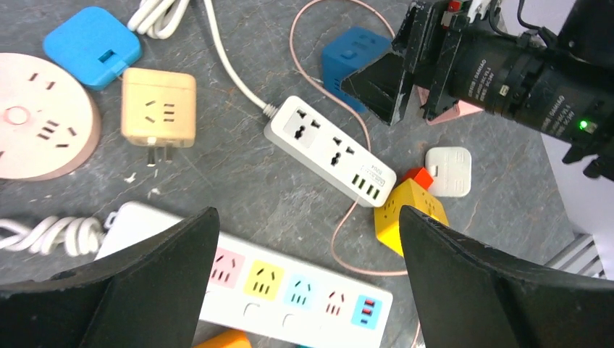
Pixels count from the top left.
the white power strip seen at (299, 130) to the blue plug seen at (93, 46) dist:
20.2 cm.
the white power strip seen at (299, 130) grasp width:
5.4 cm.
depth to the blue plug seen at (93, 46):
27.7 cm.
